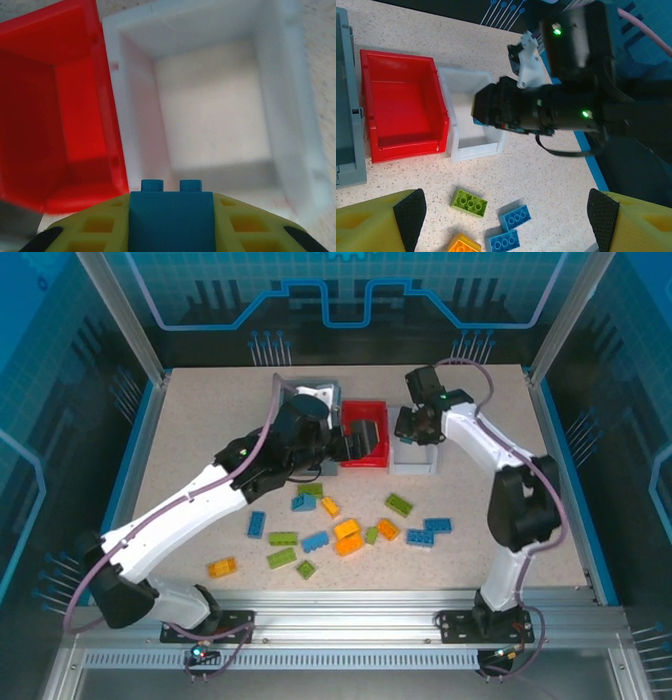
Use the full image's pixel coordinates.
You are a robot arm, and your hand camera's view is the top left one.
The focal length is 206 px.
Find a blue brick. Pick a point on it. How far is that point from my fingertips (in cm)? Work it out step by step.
Where the fingertips would meet: at (171, 204), depth ≈ 9.3 cm
Blue brick: at (170, 215), depth ≈ 7.0 cm
Ahead = object depth − fingertip depth = 7.0 − 9.3 = -2.3 cm
Right of the fingertips ≈ -0.1 cm
Down from the fingertips ≈ -0.5 cm
Distance = √(ahead² + right² + down²) = √((-2.3)² + (-0.1)² + (-0.5)²) = 2.4 cm
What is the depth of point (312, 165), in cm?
11.5
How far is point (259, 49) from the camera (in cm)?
17.0
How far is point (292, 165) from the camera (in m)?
0.139
